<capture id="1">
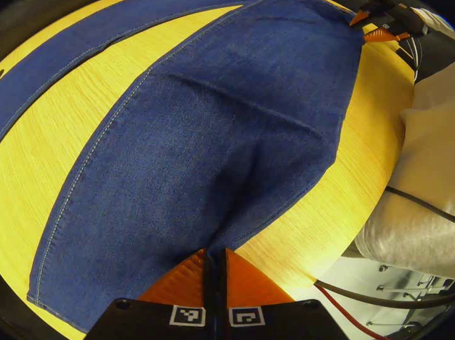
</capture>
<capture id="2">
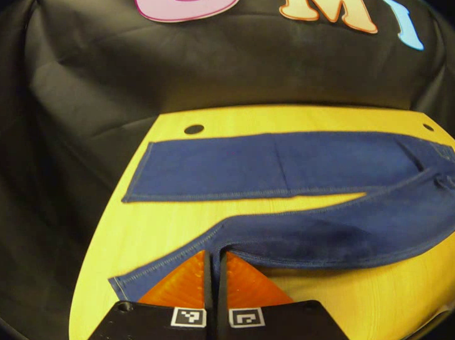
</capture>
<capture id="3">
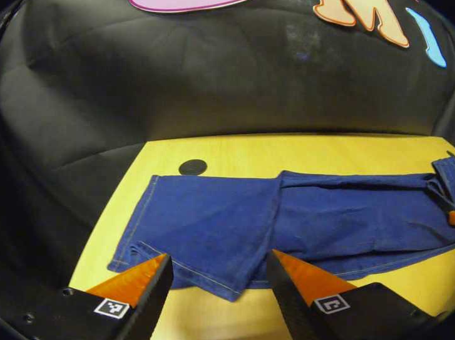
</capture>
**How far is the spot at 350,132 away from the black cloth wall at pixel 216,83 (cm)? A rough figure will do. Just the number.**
36

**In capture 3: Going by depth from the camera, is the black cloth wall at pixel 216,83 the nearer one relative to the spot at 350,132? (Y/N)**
Y.

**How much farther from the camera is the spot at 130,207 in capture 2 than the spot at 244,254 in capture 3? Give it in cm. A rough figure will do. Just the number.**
12

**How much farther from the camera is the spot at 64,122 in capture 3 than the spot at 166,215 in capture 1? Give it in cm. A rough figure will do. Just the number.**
20

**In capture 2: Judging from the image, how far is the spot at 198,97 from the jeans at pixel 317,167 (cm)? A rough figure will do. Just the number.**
39

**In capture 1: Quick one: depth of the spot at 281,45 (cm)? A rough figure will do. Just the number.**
19

